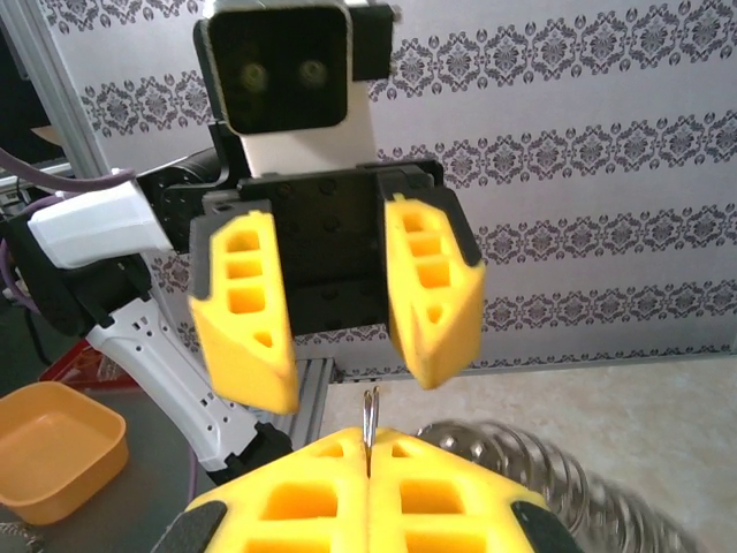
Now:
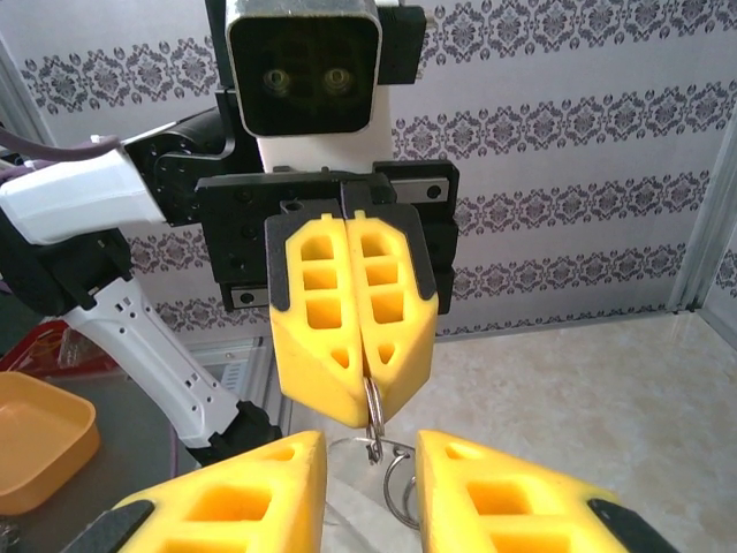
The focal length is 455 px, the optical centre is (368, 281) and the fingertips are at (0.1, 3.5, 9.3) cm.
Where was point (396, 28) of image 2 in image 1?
[366, 22]
